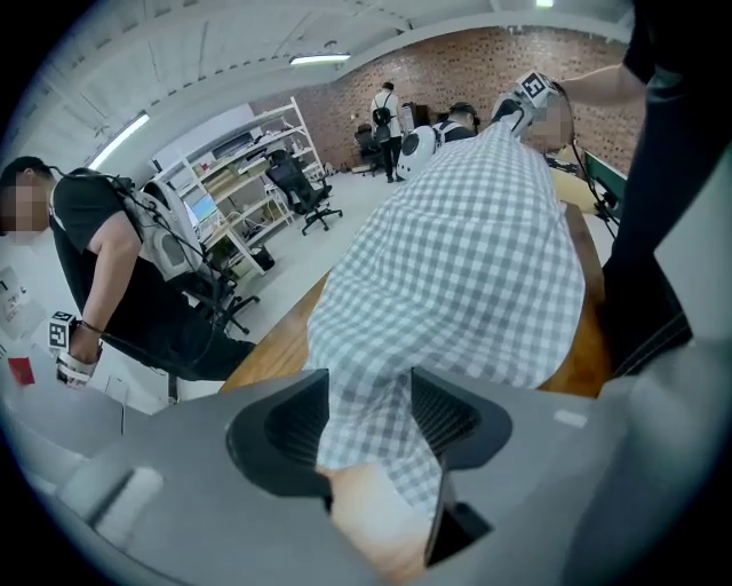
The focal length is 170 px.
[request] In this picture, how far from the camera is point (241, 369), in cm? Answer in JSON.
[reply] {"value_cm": 31.1}
